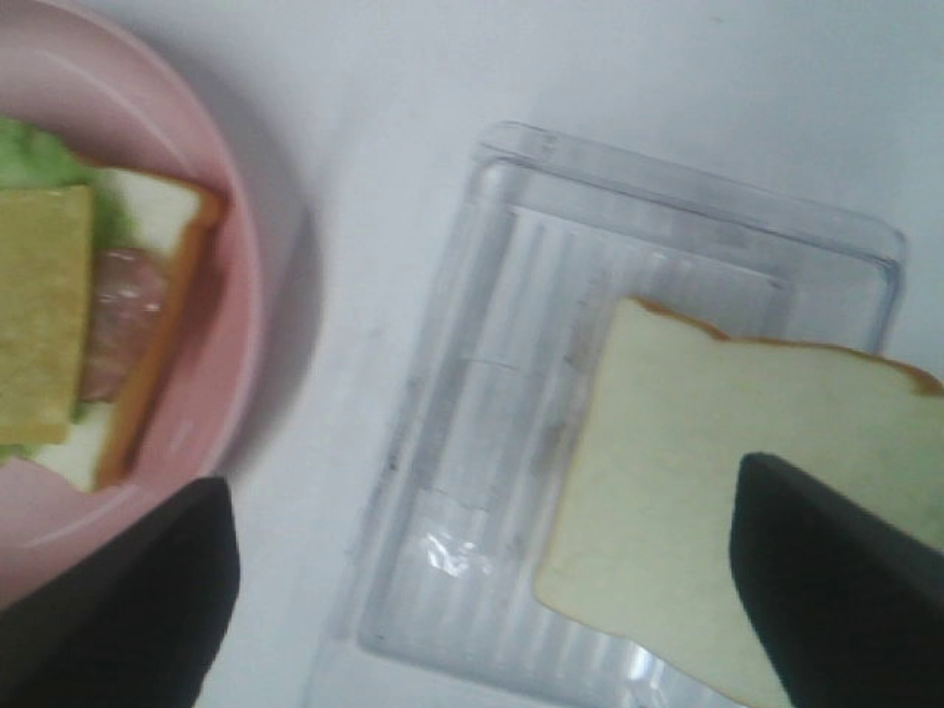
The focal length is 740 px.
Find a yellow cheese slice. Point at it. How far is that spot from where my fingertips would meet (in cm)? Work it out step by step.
Where the fingertips would meet: pixel (472, 519), depth ≈ 12.0 cm
Yellow cheese slice: pixel (44, 221), depth ≈ 23.2 cm
Ahead = object depth - fingertip depth = 23.2 - 12.0 = 11.2 cm
Right of the fingertips ≈ -13.3 cm
Down from the fingertips ≈ -6.4 cm
Distance = sqrt(ahead^2 + right^2 + down^2) = sqrt(11.2^2 + (-13.3)^2 + (-6.4)^2) = 18.5 cm
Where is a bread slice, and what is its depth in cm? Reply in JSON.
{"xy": [689, 398], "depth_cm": 22.6}
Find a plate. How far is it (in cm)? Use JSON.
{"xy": [77, 77], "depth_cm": 25.3}
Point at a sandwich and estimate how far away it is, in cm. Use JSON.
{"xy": [103, 244], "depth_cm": 23.4}
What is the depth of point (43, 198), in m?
0.232
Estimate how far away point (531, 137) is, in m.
0.261
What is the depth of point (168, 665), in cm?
9.4
